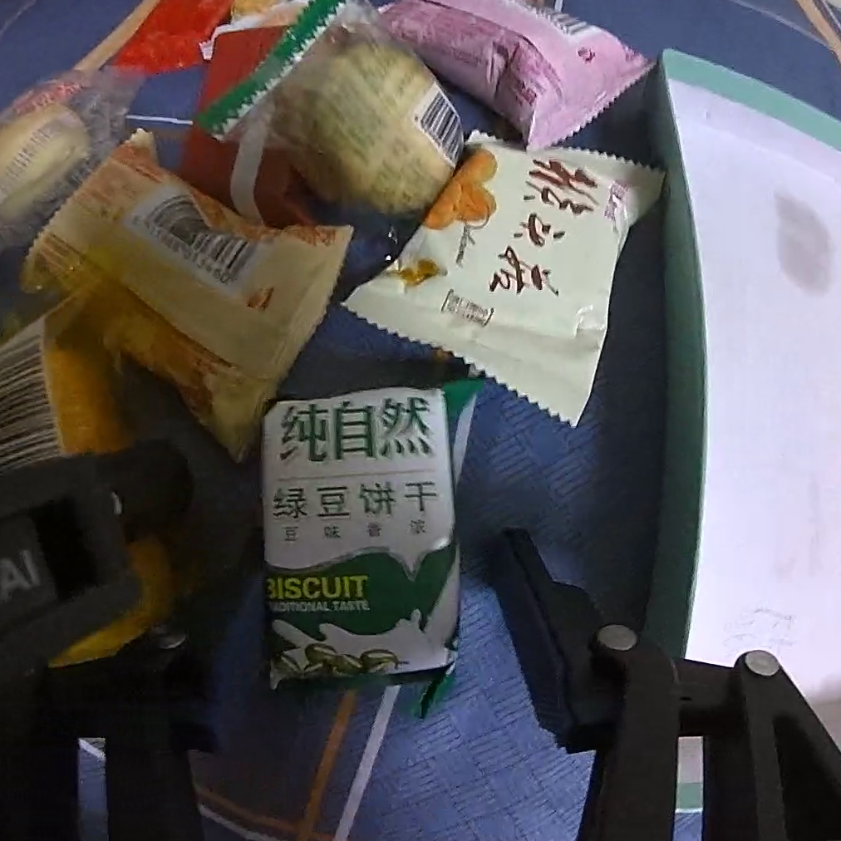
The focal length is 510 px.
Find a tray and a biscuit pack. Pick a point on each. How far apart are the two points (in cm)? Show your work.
Tray: at (676, 318), depth ≈ 12.1 cm
Biscuit pack: at (356, 534), depth ≈ 10.0 cm
Difference across the image ≈ 9.8 cm
Depth difference = 12.1 - 10.0 = 2.1 cm
Distance = sqrt(difference across the image^2 + depth difference^2) = sqrt(9.8^2 + 2.1^2) = 10.0 cm
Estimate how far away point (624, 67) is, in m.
0.13
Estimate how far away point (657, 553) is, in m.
0.11
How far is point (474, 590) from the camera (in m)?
0.12
